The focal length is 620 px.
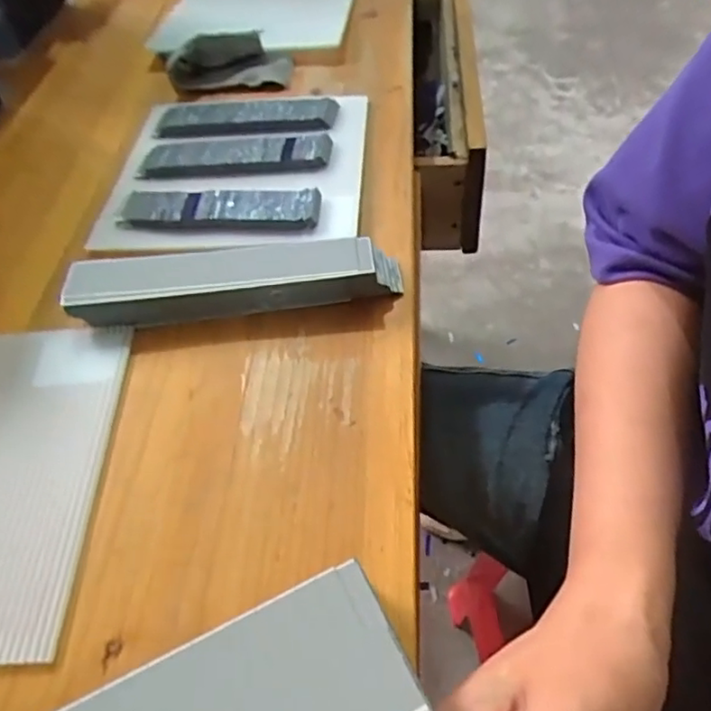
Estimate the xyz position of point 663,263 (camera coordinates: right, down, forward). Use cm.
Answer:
(15.8, -4.7, 31.9)

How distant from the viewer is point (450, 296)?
1.372 m

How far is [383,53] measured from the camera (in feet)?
1.574

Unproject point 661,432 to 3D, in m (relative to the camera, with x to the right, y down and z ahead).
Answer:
(0.134, 0.034, 0.272)

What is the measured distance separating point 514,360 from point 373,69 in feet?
3.000

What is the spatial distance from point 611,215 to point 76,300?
0.940 feet

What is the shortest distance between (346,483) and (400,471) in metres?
0.023

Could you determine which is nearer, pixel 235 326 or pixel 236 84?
pixel 235 326

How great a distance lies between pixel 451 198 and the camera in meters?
0.559

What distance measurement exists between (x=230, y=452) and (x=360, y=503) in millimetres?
62

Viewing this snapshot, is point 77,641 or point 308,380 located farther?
point 308,380

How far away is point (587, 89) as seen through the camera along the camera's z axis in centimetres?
181.4

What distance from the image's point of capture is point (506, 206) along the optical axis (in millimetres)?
1558

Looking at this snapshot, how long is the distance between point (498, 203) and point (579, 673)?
1.479 meters

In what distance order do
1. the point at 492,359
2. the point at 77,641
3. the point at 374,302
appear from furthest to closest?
the point at 492,359 → the point at 374,302 → the point at 77,641

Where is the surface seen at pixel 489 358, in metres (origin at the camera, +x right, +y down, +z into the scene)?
(0.279, 0.007, 1.295)

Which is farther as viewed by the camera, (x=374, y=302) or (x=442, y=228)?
(x=442, y=228)

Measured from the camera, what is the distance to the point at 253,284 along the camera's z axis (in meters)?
0.311

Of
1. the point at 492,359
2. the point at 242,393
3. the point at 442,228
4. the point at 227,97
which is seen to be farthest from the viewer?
the point at 492,359

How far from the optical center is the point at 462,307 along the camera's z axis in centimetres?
136.0

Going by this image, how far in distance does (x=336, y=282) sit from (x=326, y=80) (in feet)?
0.762

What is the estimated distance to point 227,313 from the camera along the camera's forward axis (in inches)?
12.63

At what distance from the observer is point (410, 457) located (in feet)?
0.878
